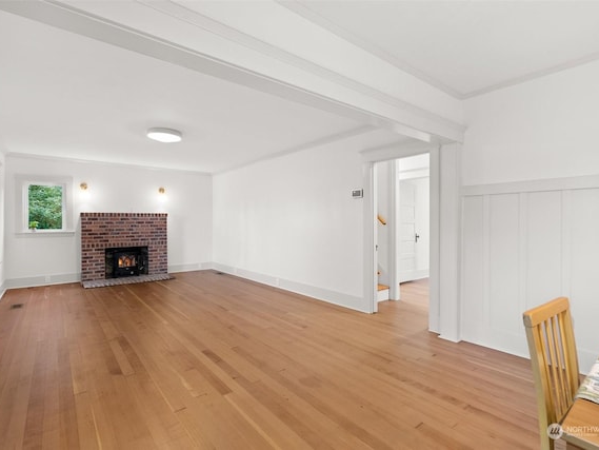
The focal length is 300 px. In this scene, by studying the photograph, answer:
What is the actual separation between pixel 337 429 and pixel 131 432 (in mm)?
1264

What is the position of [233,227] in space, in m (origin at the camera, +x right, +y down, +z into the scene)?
(-1.63, 0.05, 7.33)

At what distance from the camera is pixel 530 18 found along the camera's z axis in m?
2.08

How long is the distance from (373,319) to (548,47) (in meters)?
3.21

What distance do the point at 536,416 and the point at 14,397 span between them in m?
3.66

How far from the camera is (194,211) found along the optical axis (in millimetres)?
7937

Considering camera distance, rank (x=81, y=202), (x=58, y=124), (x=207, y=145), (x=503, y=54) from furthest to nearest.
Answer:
(x=81, y=202), (x=207, y=145), (x=58, y=124), (x=503, y=54)

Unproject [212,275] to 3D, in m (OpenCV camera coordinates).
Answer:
(-2.10, 1.21, 7.16)

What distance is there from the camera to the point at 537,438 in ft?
5.90

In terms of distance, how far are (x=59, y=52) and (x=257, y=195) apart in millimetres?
4317

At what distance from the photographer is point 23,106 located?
3399 millimetres

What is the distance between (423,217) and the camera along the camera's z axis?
7.15 meters

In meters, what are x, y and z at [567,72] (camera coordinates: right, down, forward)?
(2.30, -1.31, 2.69)

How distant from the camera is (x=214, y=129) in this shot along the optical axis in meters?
4.29

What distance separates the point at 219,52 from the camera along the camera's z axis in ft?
5.28

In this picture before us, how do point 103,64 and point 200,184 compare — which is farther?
point 200,184

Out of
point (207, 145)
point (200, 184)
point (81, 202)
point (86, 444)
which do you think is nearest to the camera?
point (86, 444)

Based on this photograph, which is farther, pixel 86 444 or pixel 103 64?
pixel 103 64

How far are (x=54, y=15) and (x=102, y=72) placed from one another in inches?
63.7

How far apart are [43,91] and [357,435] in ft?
13.5

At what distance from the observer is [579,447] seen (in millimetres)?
842

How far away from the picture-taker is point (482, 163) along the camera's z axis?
10.5 ft
